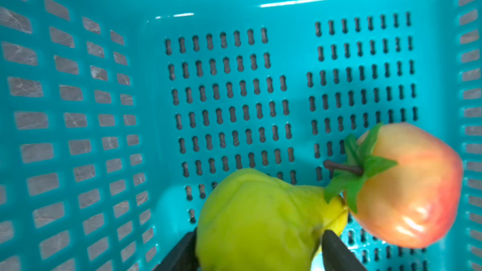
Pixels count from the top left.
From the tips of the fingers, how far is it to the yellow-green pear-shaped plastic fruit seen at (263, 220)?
1.1 in
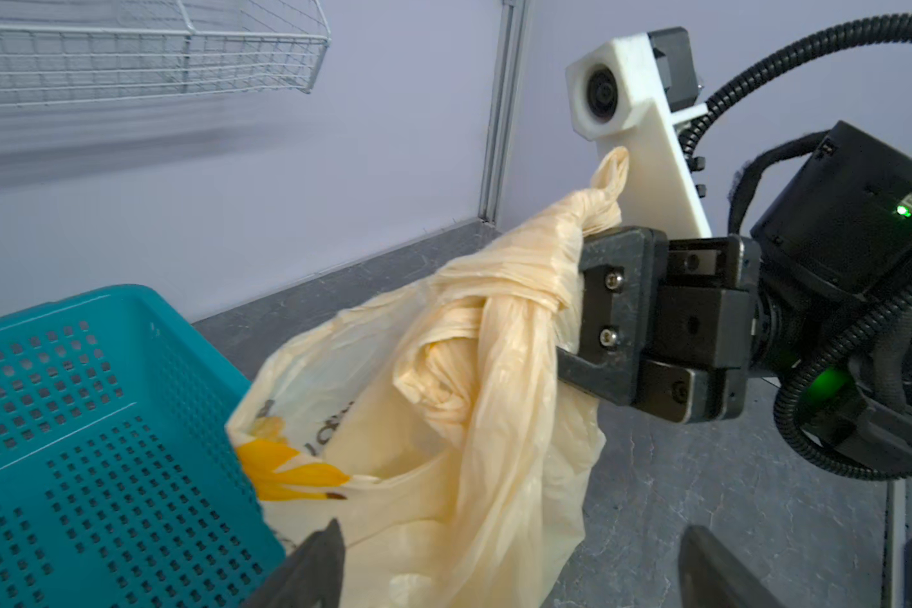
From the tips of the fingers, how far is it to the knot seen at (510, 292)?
2.7 in
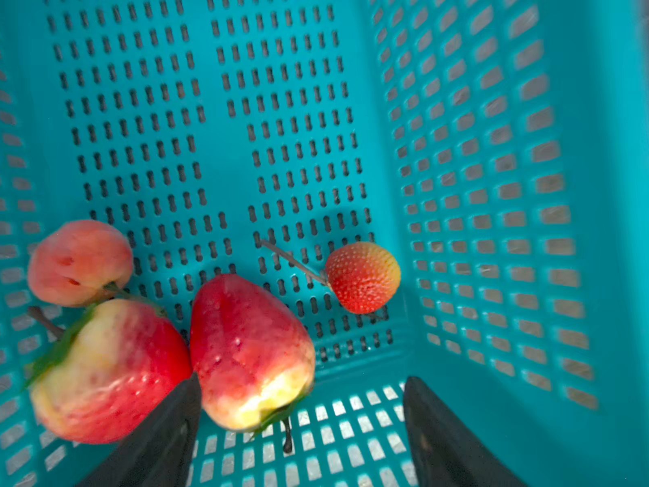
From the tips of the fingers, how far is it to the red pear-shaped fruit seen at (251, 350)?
1.5 in
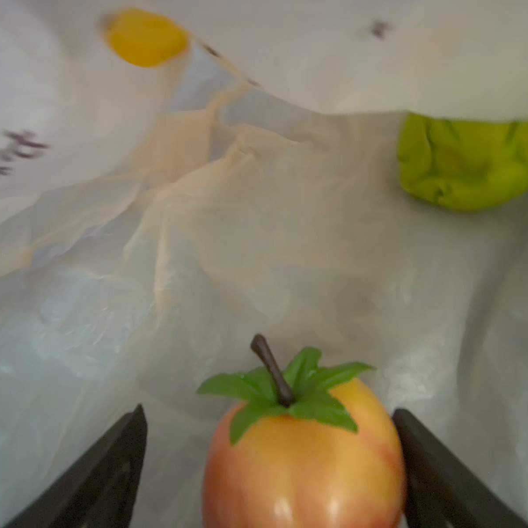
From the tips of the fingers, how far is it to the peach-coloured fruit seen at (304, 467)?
1.1 in
